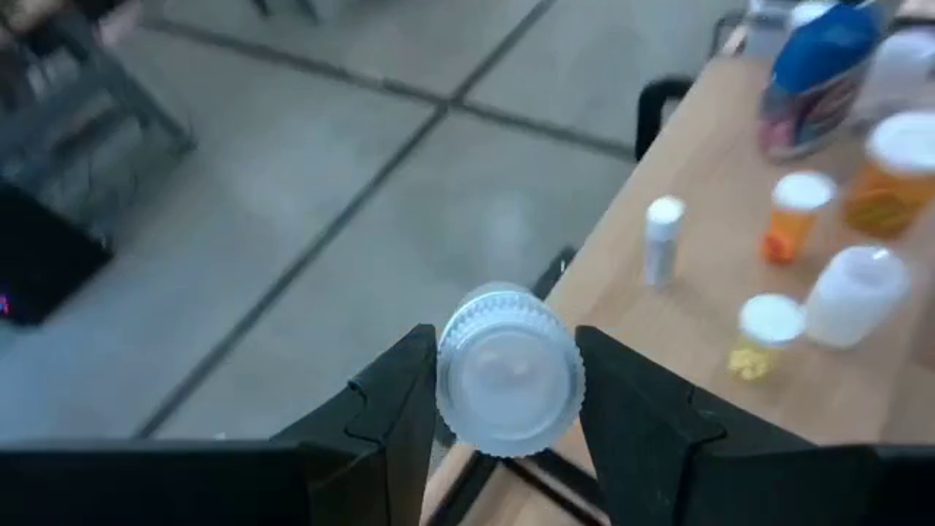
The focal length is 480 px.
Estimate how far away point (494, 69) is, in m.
2.257
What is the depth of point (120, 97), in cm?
244.1
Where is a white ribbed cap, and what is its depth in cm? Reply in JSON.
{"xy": [512, 367], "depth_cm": 9.7}
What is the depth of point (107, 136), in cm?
257.4
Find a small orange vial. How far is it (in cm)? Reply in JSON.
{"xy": [804, 192], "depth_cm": 26.7}
